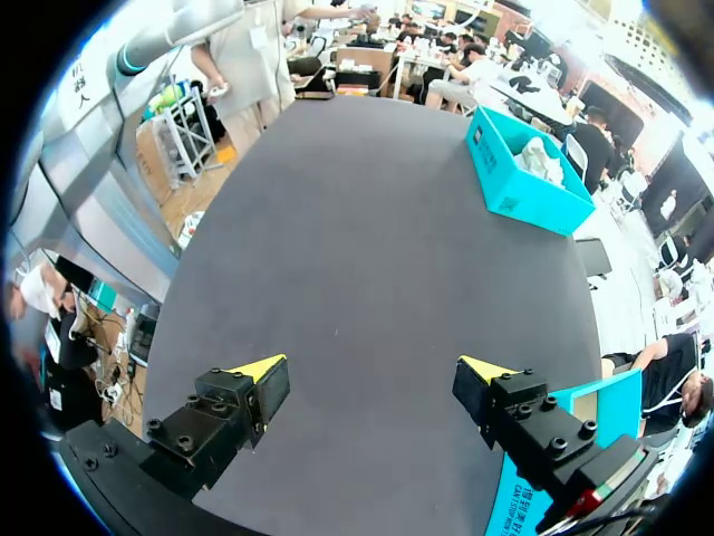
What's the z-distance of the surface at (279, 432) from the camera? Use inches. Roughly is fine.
10

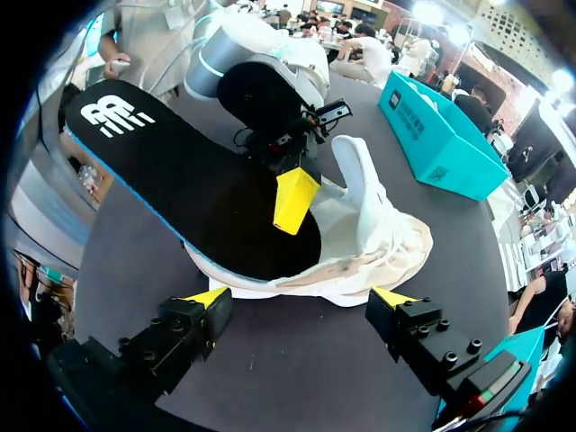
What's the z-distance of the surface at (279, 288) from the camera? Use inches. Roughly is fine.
5

